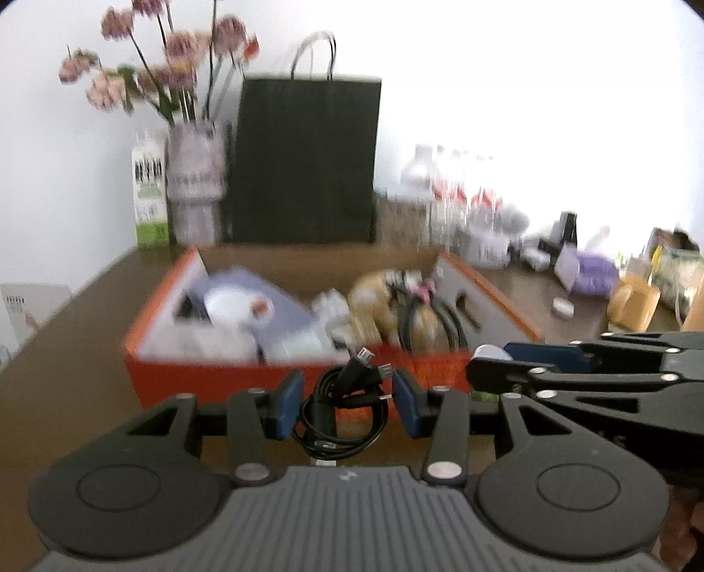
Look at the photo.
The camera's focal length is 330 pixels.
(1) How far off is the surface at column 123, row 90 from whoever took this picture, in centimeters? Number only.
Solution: 37.5
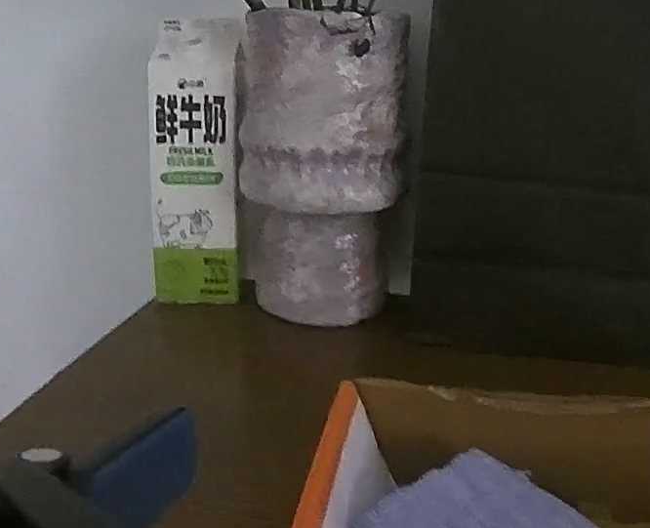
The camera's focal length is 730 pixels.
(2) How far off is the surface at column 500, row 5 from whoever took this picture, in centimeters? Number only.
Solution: 46.9
